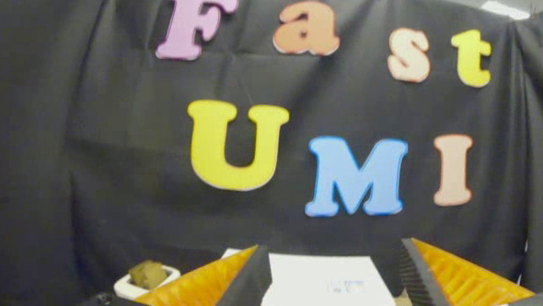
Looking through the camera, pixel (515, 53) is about 95.8 centimetres away.
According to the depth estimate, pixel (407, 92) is 104.9 centimetres from the camera.
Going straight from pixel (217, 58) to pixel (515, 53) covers 137.5 centimetres.
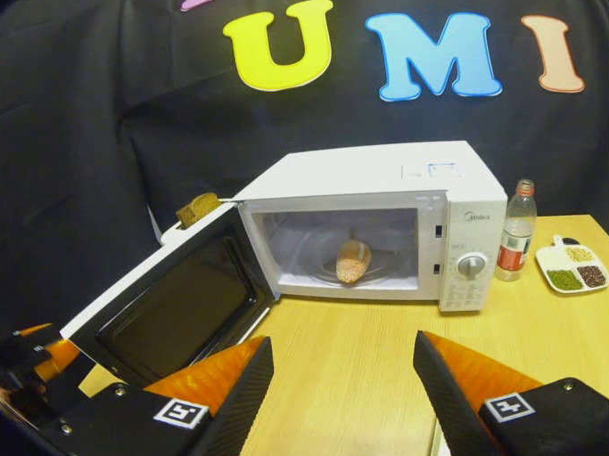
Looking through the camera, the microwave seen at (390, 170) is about 42.3 centimetres away.
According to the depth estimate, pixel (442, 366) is 9.8 centimetres from the camera.
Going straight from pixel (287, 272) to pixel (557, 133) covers 79.0 centimetres.
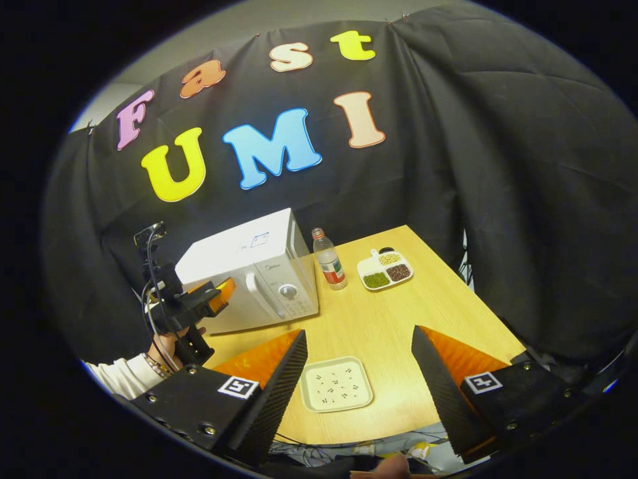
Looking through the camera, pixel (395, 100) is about 64.2 centimetres away.
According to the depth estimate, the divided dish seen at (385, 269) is 59.9 centimetres from the camera.
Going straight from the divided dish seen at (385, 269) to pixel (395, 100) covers 75.3 centimetres.
